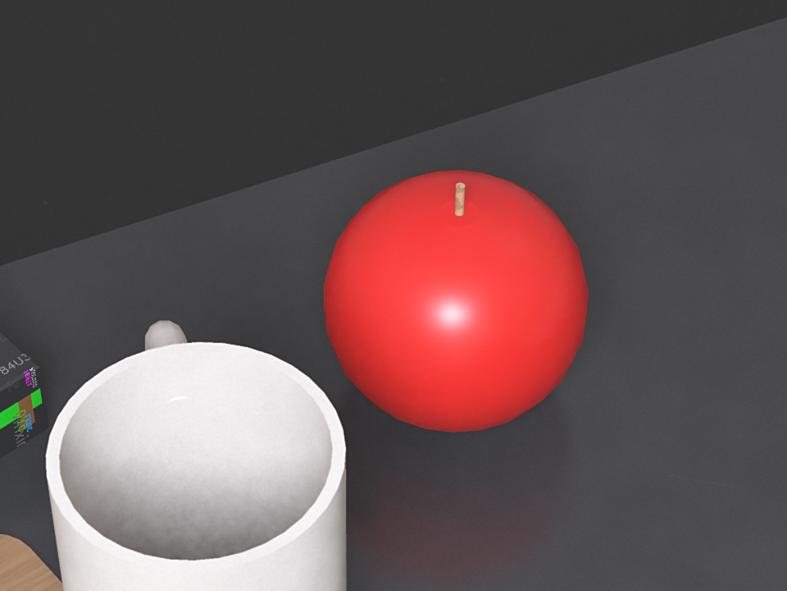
So which is further, the mug seen at column 198, row 474 or the surface at column 543, row 47? -> The surface at column 543, row 47.
So which is further, the surface at column 257, row 582 or the surface at column 537, row 433? -> The surface at column 537, row 433.
So which is further, the surface at column 101, row 432 or the surface at column 239, row 137? -> The surface at column 239, row 137.
So which is further, the surface at column 329, row 112 or the surface at column 123, row 575? -> The surface at column 329, row 112.
Please give distance of the surface at column 123, row 575 from the mug seen at column 198, row 474. Roughly is fine. -> Approx. 75mm.
How far off is the surface at column 329, row 112 from the surface at column 101, row 432? Roughly is fine. -> Approx. 1311mm.
For the log: distance between the surface at column 257, row 582 and the surface at column 543, row 47? Roughly is fine. -> Approx. 1430mm.
Distance between the surface at column 537, row 433 and the surface at column 239, row 137 please
Roughly is fine. -> Approx. 1184mm.
